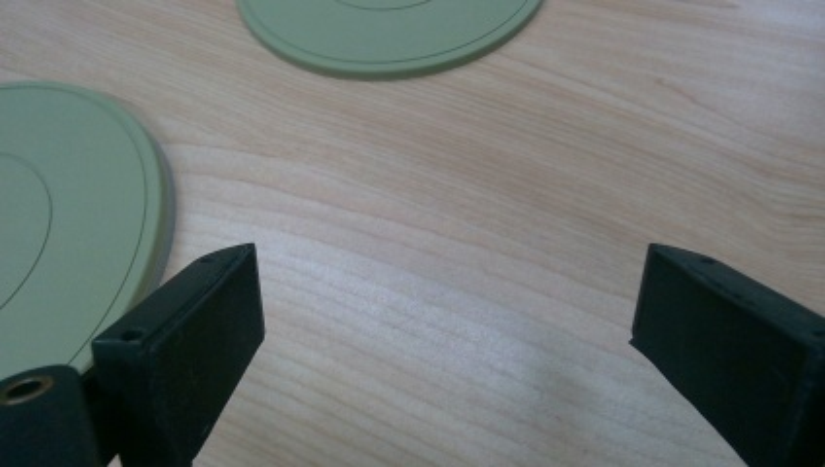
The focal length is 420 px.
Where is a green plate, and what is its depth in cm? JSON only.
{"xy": [376, 39], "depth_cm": 18.8}
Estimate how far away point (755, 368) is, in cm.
6.4
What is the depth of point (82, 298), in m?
0.137
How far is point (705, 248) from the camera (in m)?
0.143
